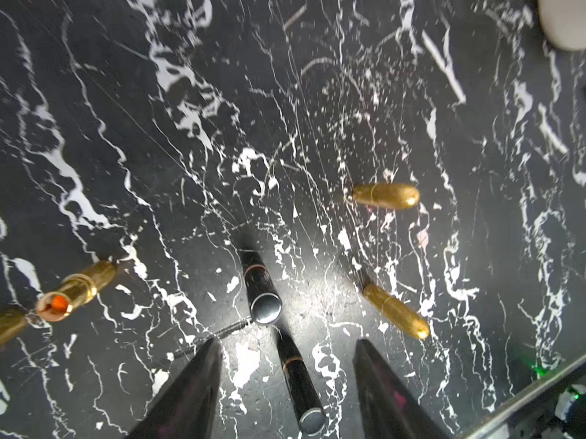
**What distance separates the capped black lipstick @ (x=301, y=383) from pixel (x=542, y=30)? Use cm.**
They're about 41.4 cm apart.

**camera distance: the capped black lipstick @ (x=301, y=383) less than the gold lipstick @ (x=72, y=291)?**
Nope.

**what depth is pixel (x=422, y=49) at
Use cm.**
About 23.3 cm from the camera.

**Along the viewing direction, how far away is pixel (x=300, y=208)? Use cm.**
Approximately 22.4 cm.

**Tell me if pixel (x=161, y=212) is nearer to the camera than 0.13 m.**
Nope.

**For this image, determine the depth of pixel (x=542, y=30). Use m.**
0.265 m.

